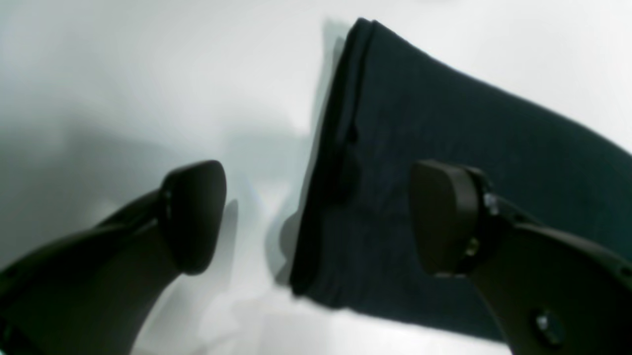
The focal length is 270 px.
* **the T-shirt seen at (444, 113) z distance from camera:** 19.1 cm
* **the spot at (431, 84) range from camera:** 19.0 cm
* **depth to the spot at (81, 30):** 14.5 cm
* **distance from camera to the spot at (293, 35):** 17.6 cm
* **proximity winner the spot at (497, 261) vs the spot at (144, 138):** the spot at (497, 261)
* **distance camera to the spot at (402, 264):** 17.1 cm
